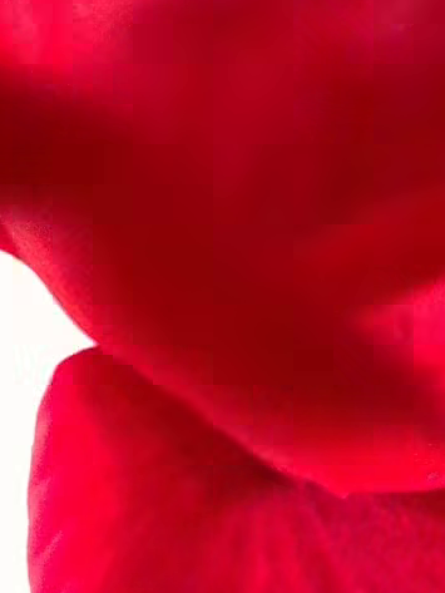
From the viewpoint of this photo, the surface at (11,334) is 35 centimetres away.
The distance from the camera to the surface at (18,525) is 39 centimetres.
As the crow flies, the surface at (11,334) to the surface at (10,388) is 4 centimetres.
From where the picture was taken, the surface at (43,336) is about 35 centimetres away.
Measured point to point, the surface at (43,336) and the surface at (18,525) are 17 centimetres apart.
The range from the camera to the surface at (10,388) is 36 centimetres.
